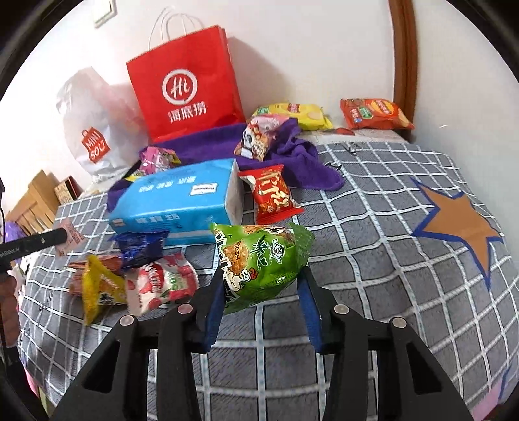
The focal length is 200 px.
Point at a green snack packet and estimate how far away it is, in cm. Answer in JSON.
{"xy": [262, 259], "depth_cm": 9.8}
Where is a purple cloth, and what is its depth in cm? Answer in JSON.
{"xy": [303, 171], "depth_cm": 24.4}
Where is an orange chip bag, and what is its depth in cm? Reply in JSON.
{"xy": [361, 113], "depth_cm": 39.5}
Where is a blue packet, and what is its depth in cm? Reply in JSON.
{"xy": [139, 249], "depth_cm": 15.2}
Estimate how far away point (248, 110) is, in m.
0.478
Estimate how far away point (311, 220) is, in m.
0.214
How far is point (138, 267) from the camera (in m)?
0.169
